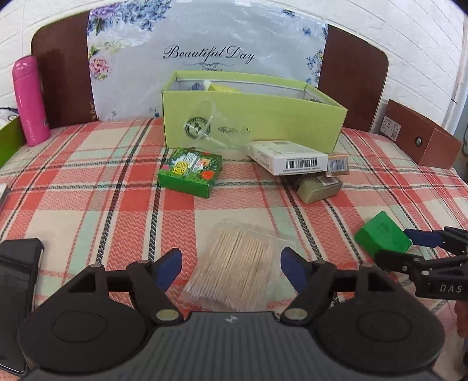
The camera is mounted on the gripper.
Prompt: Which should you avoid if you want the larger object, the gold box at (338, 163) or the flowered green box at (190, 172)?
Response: The gold box.

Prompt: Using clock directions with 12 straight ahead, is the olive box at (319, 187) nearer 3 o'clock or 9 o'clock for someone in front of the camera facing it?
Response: 9 o'clock.

